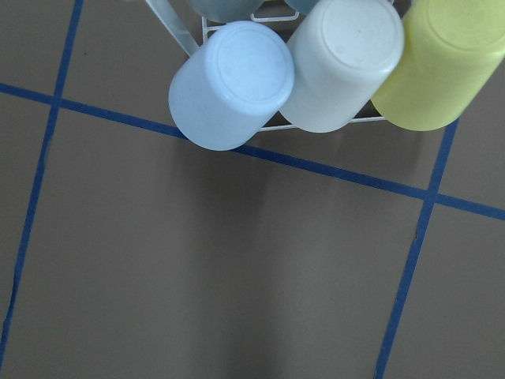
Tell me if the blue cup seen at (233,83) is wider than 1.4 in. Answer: Yes
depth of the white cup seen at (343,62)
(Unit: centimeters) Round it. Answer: 20 cm
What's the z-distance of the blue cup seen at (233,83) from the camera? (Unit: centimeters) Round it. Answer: 21 cm
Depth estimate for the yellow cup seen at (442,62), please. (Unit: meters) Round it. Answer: 0.20 m
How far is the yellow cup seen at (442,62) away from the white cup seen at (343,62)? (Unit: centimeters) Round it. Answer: 6 cm
